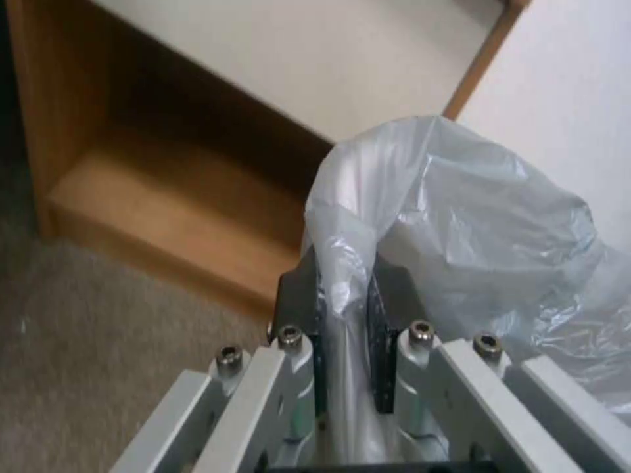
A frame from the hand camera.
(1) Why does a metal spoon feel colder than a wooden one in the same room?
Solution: Metal conducts heat away from your hand faster than wood does.
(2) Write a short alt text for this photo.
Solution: A robot gripper pinches a translucent plastic bag in front of a wooden shelf unit.
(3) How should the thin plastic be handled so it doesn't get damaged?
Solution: Gently, without snagging or stretching it.
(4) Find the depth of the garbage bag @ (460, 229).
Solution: About 16.6 cm
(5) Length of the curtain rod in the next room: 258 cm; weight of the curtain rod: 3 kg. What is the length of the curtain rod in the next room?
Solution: 258 cm
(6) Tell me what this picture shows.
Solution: A two-fingered gripper is holding a thin, see-through plastic bag above a carpeted floor, with wooden furniture behind it.
